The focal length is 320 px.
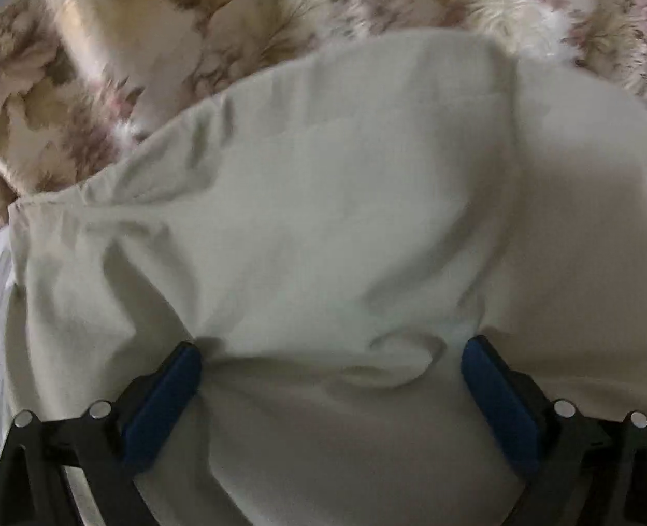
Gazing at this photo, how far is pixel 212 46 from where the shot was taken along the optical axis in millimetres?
256

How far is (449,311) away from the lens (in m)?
0.104

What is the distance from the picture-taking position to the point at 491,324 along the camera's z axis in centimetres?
10.3

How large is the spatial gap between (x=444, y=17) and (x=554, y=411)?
42.8 cm

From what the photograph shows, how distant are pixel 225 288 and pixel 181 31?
10.31 inches

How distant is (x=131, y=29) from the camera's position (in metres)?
0.177

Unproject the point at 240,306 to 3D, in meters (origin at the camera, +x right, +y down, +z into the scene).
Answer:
(-0.031, 0.016, 0.114)

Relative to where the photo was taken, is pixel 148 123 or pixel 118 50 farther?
pixel 148 123

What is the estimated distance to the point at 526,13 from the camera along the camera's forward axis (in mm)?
239

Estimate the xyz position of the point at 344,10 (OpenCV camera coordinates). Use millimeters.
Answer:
(20, -251, 246)

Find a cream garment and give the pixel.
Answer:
(328, 200)

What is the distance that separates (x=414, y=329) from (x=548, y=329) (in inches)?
2.14

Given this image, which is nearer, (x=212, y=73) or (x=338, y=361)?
(x=338, y=361)

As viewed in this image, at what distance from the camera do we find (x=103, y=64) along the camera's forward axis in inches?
7.27

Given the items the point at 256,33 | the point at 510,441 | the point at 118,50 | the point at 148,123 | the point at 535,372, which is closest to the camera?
the point at 510,441

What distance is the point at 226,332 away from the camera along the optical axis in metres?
0.116

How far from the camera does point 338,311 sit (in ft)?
0.348

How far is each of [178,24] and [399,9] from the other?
0.700ft
